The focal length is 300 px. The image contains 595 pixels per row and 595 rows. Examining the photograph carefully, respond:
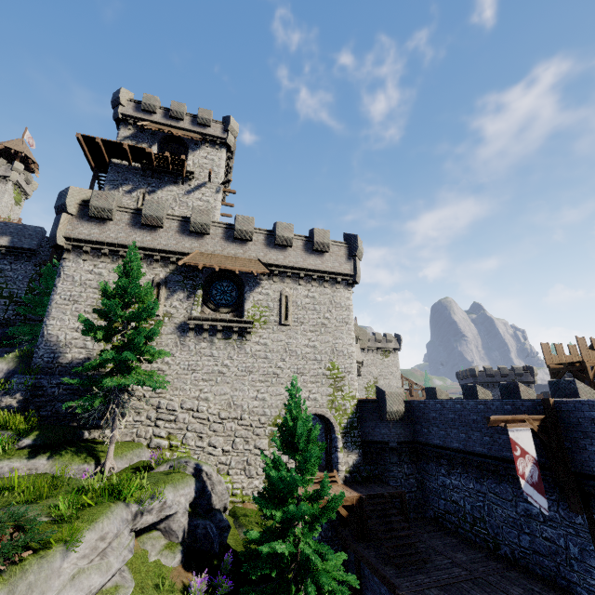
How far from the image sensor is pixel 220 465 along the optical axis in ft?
54.5

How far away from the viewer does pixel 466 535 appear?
15953 millimetres

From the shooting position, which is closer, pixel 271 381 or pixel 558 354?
pixel 271 381

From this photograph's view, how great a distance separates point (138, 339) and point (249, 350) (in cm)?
774

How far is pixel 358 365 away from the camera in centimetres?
2811

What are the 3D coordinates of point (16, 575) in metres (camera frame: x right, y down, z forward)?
(-6.39, 6.30, 6.76)

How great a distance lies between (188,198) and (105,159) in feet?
24.8

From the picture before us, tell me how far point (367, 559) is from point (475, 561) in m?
4.90

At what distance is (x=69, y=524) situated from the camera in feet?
26.7

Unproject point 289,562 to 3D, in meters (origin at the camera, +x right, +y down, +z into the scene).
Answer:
(-0.27, 9.22, 10.34)

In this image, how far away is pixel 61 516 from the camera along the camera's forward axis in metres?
8.54

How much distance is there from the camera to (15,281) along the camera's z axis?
92.9ft

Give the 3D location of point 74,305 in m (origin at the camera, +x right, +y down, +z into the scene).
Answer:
(-13.10, 0.46, 17.50)

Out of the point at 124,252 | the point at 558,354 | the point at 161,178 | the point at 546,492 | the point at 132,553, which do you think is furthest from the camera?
the point at 558,354

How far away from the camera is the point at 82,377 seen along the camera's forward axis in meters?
16.3

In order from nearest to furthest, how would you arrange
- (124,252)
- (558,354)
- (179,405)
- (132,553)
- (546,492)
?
1. (132,553)
2. (546,492)
3. (179,405)
4. (124,252)
5. (558,354)

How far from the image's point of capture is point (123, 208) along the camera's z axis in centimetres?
1980

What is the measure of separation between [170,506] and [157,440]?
583 cm

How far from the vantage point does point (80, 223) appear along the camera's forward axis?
18641 mm

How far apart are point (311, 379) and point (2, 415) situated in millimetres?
15762

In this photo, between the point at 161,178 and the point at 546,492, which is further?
the point at 161,178

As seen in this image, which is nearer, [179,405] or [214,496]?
[214,496]

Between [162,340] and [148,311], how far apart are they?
4358 millimetres
